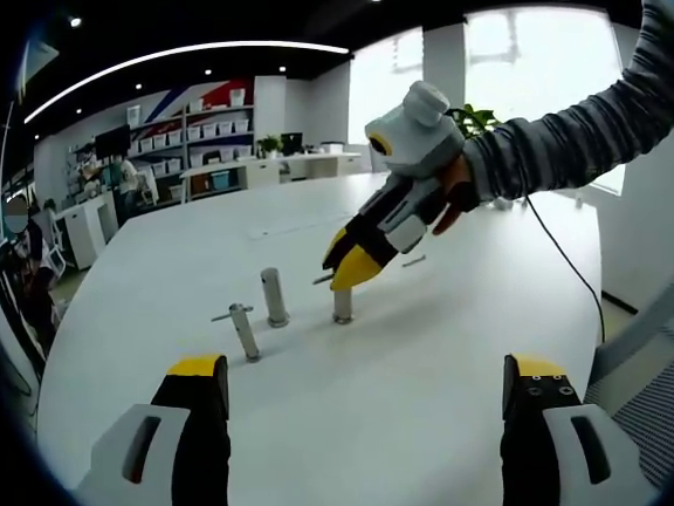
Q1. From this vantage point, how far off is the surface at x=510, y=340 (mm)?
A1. Around 213 mm

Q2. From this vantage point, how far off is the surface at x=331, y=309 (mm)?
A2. Around 291 mm

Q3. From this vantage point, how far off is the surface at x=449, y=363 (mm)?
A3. Around 202 mm

